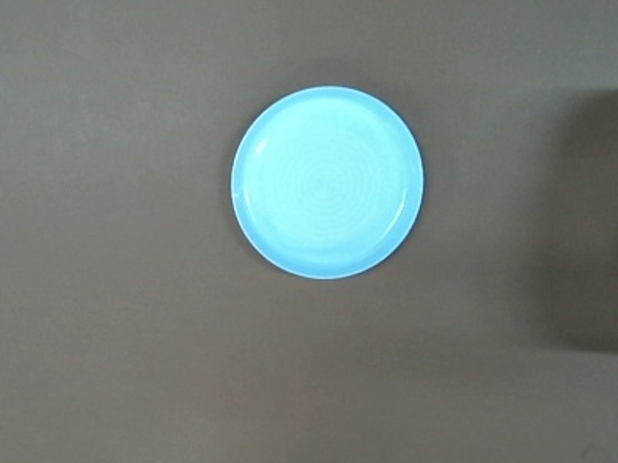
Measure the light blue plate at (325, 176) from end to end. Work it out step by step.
Real span ≈ 18.6 cm
Edge pixels: (231, 183), (422, 183)
Apparent span = 422 - 231 = 191 px
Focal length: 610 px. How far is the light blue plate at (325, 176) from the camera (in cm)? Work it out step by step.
Distance = focal length × real span / apparent span = 610 × 18.6 / 191 = 59.4 cm
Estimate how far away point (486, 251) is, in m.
0.61
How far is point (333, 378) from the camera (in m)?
0.65
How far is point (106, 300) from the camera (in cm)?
65.1
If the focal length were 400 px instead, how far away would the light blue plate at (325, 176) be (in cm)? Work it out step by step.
Distance = focal length × real span / apparent span = 400 × 18.6 / 191 = 39.0 cm
